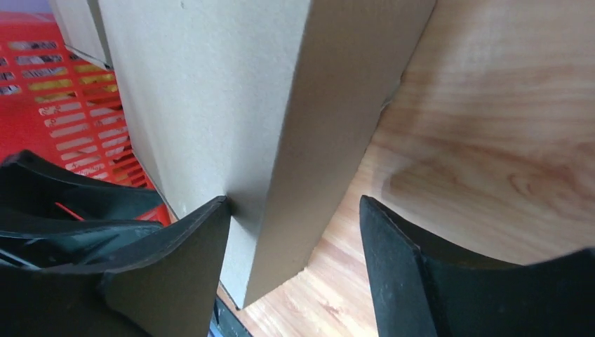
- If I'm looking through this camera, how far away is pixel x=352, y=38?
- 0.087 metres
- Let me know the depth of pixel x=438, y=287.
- 0.064 metres
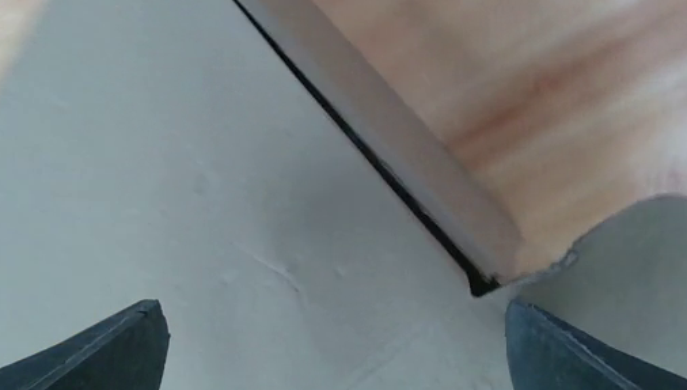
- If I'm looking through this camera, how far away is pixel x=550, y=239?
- 0.226 metres
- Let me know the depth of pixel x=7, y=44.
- 0.308 metres
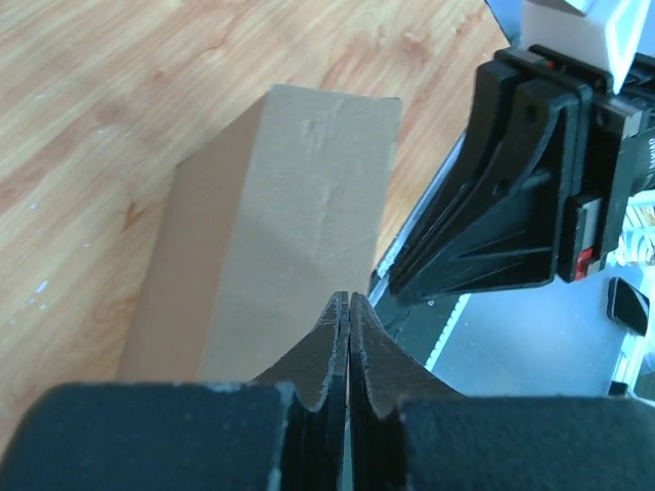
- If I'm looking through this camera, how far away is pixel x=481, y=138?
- 0.199 metres
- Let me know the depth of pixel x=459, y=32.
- 0.544 metres
